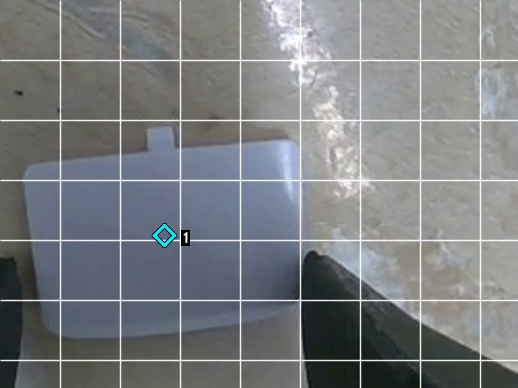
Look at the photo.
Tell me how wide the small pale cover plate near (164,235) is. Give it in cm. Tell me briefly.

About 4.9cm.

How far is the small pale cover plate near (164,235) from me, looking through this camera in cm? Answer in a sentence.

I'd say 14.3cm.

